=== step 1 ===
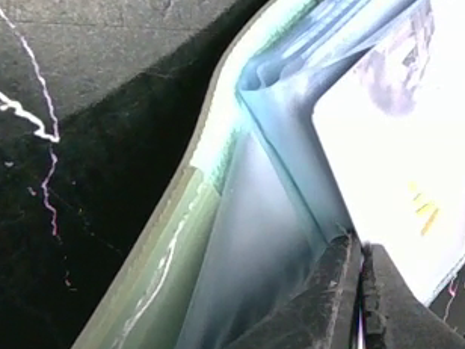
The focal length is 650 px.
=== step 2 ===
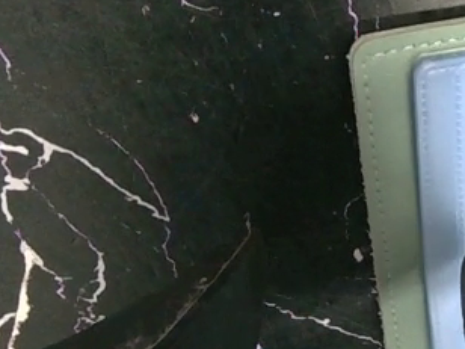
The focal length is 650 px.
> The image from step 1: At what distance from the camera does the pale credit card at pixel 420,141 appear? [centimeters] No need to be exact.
The pale credit card at pixel 420,141 sits about 14 centimeters away.
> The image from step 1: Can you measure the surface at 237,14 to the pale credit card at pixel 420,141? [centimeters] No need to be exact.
They're about 5 centimeters apart.
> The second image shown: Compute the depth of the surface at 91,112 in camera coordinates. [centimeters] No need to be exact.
It's 14 centimeters away.
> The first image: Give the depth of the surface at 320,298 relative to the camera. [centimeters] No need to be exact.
10 centimeters.
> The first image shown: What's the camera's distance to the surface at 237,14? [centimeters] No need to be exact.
It's 12 centimeters away.
